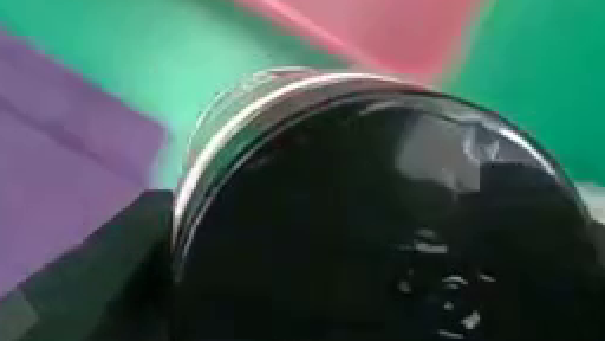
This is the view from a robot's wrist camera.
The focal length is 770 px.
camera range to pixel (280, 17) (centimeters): 36.8
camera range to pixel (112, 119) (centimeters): 34.3
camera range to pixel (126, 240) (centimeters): 8.9
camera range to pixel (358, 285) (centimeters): 7.7
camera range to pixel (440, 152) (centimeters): 7.7
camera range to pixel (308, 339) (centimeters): 7.8
